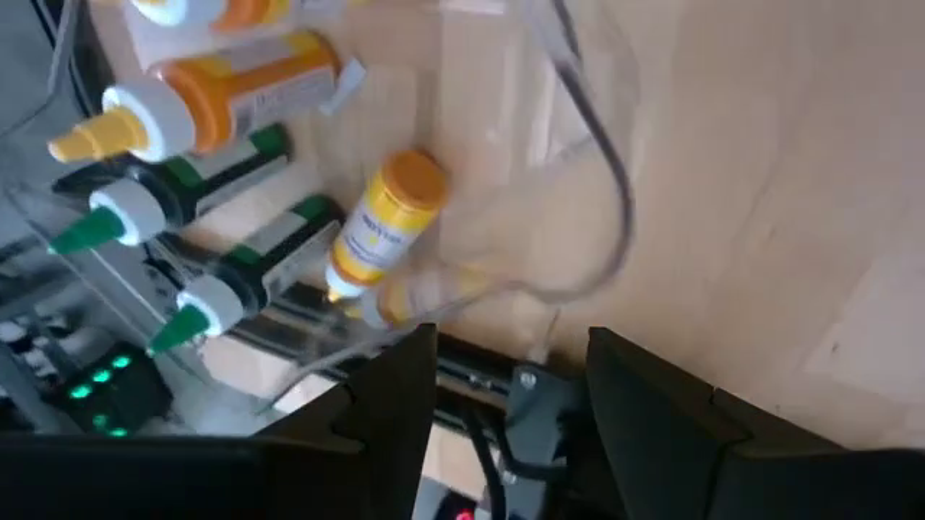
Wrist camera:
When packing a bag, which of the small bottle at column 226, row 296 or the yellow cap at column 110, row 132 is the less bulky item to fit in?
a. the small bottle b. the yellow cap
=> b.
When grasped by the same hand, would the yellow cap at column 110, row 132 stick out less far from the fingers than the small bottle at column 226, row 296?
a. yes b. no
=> a.
